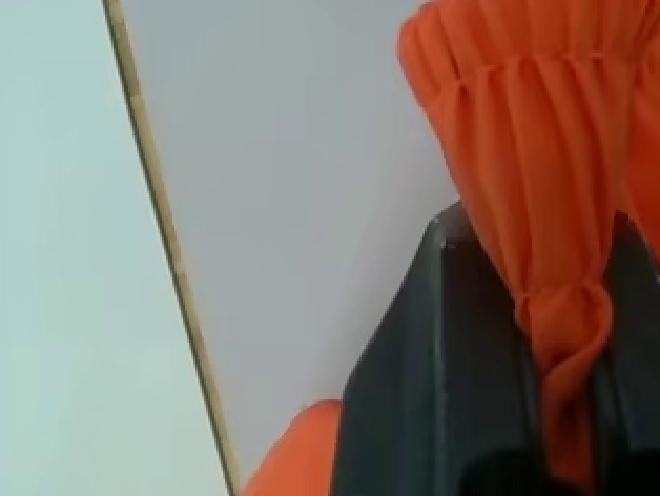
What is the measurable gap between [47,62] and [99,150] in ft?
0.152

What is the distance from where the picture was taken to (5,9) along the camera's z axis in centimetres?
33.3

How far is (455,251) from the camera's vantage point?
69 millimetres

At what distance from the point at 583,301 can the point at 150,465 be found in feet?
0.761

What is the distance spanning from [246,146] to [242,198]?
18 mm

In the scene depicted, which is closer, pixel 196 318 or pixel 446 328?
pixel 446 328

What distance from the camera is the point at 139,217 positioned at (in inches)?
11.43

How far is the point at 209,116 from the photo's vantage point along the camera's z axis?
0.287 m

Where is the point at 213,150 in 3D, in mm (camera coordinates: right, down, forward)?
(-39, -34, 285)

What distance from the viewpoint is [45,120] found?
1.032 feet

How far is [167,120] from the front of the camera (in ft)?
0.964

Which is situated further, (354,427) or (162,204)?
(162,204)

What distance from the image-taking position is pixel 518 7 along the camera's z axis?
0.063 meters

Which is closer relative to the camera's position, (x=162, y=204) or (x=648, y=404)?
(x=648, y=404)

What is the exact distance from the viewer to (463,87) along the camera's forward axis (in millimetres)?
65

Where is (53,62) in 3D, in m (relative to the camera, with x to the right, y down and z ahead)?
(-0.103, -0.071, 0.318)

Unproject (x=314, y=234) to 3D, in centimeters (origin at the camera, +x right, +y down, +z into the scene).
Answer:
(-0.5, -0.5, 26.4)

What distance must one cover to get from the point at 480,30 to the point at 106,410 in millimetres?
245

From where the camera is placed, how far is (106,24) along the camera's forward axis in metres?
0.311

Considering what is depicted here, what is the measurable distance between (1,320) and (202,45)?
121 millimetres

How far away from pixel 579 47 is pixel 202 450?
0.226 meters
